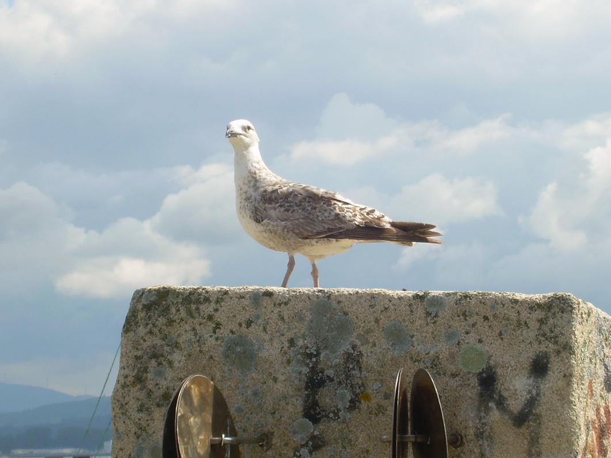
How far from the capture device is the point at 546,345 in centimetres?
428

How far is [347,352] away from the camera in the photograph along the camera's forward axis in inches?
173

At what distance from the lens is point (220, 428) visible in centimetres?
417

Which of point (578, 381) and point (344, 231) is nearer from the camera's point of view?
point (578, 381)

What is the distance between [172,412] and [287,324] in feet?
3.11

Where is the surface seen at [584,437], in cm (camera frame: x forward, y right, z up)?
(434, 150, -112)

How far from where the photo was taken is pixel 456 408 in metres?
4.31

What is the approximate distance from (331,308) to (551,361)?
120 centimetres

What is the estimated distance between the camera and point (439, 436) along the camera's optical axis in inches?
151

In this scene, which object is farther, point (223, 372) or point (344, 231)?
point (344, 231)

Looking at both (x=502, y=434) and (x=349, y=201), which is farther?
(x=349, y=201)

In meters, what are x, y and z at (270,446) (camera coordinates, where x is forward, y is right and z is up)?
(4.41, -0.19, -1.18)

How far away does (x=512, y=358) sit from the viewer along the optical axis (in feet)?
14.1

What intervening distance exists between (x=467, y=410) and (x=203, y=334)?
1486 mm

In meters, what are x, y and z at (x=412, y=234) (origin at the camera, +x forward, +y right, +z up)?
(6.17, 0.82, -0.04)

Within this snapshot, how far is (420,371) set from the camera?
3.92 meters

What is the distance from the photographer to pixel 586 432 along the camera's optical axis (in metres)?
4.41

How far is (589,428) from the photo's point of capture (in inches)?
178

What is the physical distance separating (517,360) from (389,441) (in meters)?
0.84

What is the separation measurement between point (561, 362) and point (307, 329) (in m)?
1.36

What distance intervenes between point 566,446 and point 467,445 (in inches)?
19.8
